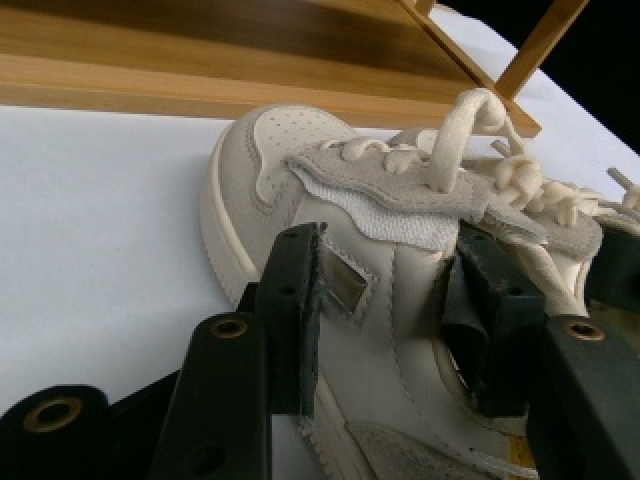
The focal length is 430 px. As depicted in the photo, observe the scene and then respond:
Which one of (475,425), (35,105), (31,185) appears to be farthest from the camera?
(35,105)

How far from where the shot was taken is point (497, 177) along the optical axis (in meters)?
0.137

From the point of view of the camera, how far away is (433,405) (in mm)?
83

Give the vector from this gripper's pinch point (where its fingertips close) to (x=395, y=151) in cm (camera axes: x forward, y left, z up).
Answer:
(1.5, -0.6, 3.3)

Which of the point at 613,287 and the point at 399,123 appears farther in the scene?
the point at 399,123

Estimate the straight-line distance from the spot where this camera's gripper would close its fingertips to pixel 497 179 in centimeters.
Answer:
5.4

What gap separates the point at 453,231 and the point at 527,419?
4.1 cm

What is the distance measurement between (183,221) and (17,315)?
0.059 meters

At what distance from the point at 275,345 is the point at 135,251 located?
0.305 feet

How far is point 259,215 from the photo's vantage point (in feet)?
0.431

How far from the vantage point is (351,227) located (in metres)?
0.103

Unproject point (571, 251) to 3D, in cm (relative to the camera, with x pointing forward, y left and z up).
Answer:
(11.3, -6.8, -0.3)

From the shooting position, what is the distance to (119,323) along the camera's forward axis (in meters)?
0.130

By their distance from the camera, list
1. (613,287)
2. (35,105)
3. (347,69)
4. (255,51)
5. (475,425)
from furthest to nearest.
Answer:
(347,69), (255,51), (35,105), (613,287), (475,425)

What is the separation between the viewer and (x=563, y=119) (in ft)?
1.335

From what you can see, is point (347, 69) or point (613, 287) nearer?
point (613, 287)

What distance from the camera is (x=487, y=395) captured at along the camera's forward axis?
0.249ft

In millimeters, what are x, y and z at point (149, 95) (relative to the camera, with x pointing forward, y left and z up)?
(190, 74, 63)

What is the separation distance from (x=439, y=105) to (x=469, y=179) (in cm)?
20.2

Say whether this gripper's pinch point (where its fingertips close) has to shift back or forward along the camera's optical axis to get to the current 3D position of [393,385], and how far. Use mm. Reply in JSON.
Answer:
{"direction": "back", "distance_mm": 25}

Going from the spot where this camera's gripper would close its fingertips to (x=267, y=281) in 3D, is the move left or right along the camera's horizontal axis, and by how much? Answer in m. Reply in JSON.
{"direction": "left", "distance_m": 0.026}

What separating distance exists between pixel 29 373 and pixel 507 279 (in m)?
0.118

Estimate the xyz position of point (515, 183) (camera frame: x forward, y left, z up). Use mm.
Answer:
(130, -60, 17)

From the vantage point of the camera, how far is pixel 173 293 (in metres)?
0.143

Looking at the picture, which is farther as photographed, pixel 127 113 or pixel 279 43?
pixel 279 43

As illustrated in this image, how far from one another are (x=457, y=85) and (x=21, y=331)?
0.331 meters

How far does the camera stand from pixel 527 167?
132 millimetres
